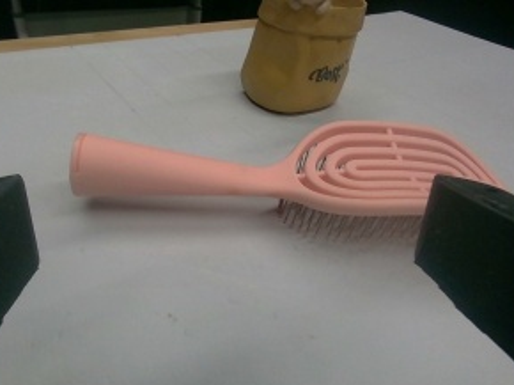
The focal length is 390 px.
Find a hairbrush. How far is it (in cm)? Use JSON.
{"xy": [257, 171], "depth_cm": 19.3}
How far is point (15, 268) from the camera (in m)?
0.08
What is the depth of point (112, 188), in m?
0.19
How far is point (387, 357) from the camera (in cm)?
15.0
